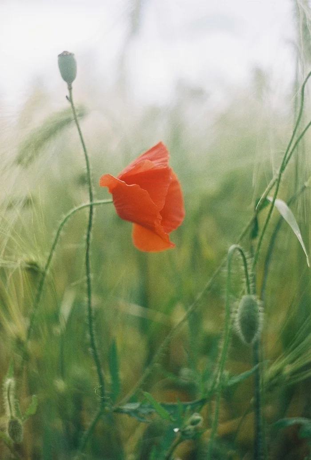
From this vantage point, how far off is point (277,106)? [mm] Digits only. 337
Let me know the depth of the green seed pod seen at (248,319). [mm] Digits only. 308
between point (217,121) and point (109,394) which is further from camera point (217,121)
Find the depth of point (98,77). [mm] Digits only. 440
